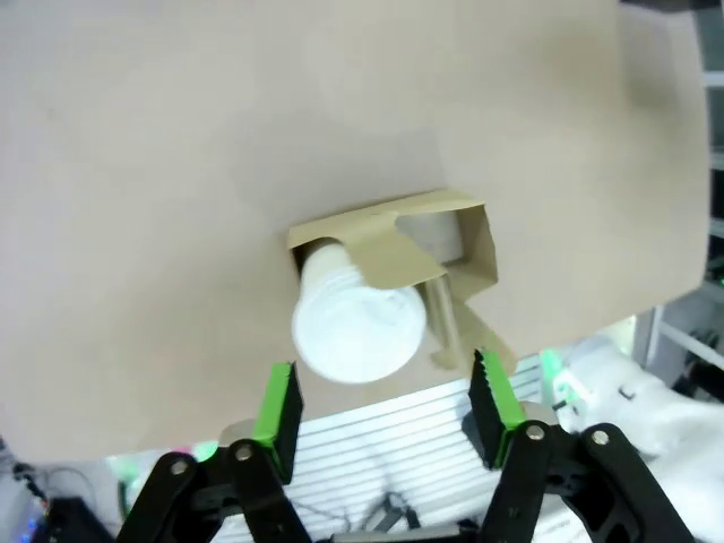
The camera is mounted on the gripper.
How much distance lies between point (x=51, y=457) and point (x=241, y=265), point to point in millimeters? No need to be exact. Format: JSON -> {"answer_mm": 446}
How far is point (x=241, y=265) from me, looking through this camera in millimeters? No need to be exact. Format: JSON -> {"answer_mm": 418}
How much distance separates the camera from point (x=655, y=117) in millimeters? No need to be exact. Format: JSON -> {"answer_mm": 441}
